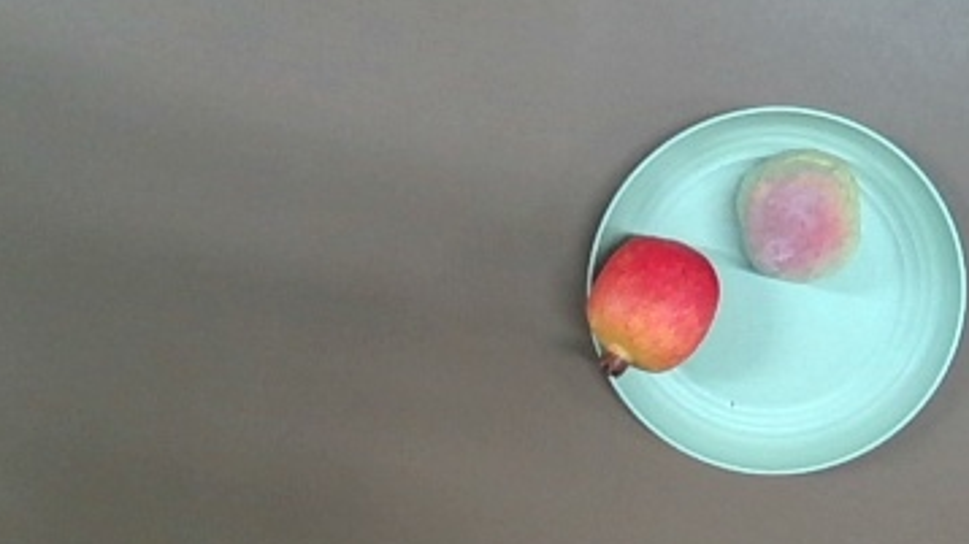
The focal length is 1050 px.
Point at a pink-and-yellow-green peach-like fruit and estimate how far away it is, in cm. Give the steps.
Location: (799, 198)
Opposite edges: (798, 152), (798, 280)
Size in the image = 280 - 152 = 128 px
True size ≈ 7.4 cm
Depth = focal length * true size / size in the image = 1050 * 7.4 / 128 = 60.7 cm
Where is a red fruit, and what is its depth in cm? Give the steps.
Location: (653, 293)
Opposite edges: (653, 239), (653, 372)
Size in the image = 372 - 239 = 133 px
True size ≈ 7.5 cm
Depth = focal length * true size / size in the image = 1050 * 7.5 / 133 = 59.2 cm
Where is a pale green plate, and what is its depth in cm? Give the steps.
Location: (805, 374)
Opposite edges: (735, 111), (824, 465)
Size in the image = sqrt((824 - 735)^2 + (465 - 111)^2) = 365 px
True size ≈ 22.5 cm
Depth = focal length * true size / size in the image = 1050 * 22.5 / 365 = 64.7 cm
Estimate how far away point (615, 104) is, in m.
0.637
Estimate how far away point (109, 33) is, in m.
0.656
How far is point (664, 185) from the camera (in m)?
0.636
